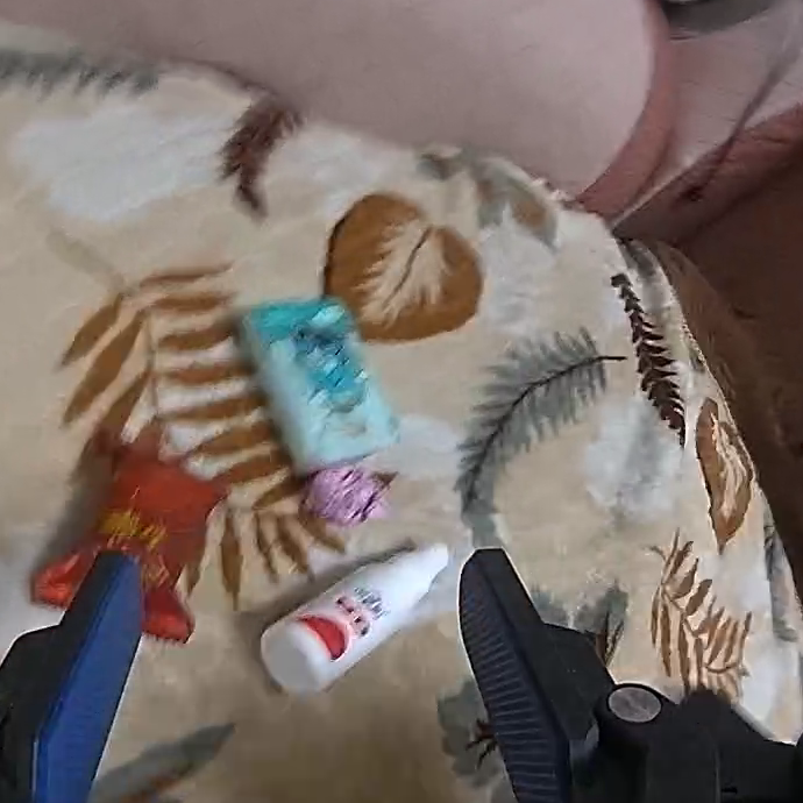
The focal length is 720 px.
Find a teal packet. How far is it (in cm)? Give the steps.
Pixel: (315, 385)
Endpoints: (282, 302), (354, 464)
Size in the image = √((354 − 282)² + (464 − 302)²) = 177 px
Actual size ≈ 8.1 cm
Depth = focal length × actual size ÷ size in the image = 720 × 8.1 ÷ 177 = 32.9 cm
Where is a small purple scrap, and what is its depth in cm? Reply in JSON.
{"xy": [343, 496], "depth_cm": 30.0}
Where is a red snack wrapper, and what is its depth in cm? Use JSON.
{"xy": [146, 523], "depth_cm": 22.9}
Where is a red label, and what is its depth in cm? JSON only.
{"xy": [324, 634], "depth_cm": 24.5}
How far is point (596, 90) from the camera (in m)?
0.565
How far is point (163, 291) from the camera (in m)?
0.313
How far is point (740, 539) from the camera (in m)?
0.508
